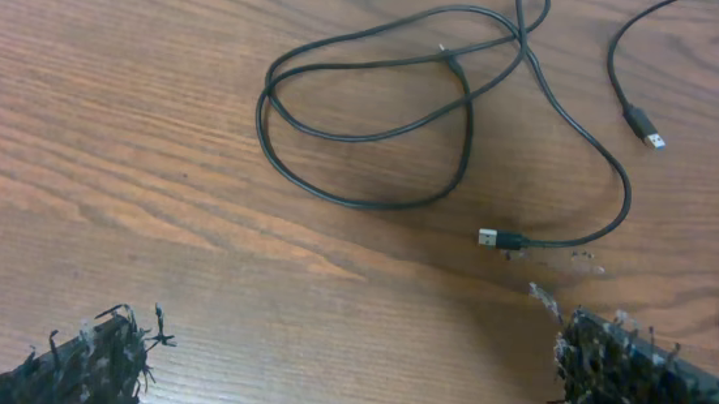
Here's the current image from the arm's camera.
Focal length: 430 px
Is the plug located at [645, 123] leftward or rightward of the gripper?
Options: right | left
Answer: right
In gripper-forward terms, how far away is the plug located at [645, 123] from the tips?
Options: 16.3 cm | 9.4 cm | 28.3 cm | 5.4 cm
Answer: 28.3 cm
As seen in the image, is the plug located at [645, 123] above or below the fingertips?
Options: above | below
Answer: above
